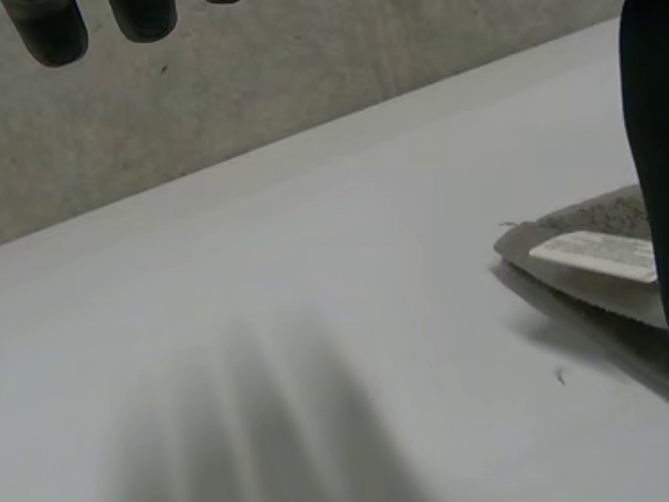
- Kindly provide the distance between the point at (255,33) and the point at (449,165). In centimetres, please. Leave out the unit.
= 26.7
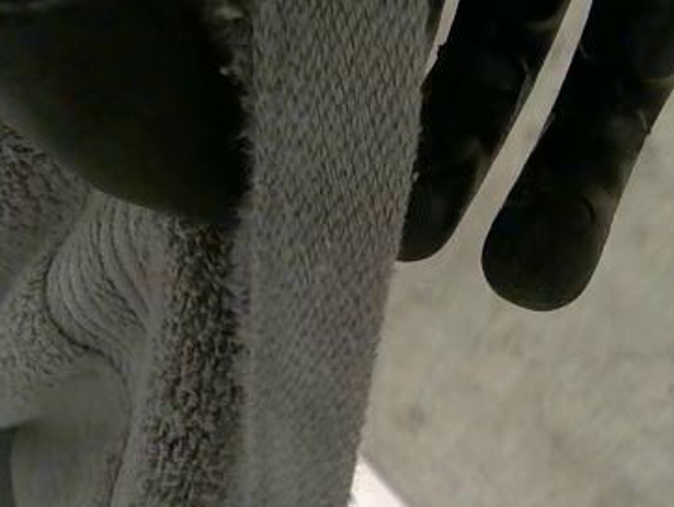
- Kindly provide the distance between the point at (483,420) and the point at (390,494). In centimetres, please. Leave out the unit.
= 12.3
